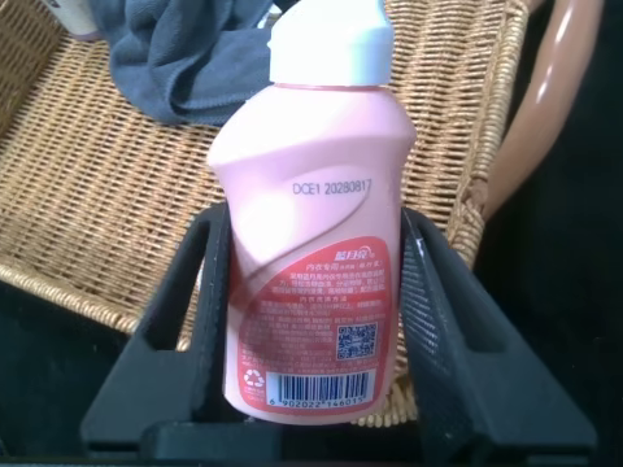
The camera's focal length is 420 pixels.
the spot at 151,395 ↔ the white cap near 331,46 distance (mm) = 79
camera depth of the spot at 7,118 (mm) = 351
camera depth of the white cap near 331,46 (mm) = 93
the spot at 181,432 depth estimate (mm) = 60
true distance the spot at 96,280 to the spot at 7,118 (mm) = 197
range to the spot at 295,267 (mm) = 102
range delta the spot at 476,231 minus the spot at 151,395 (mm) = 100
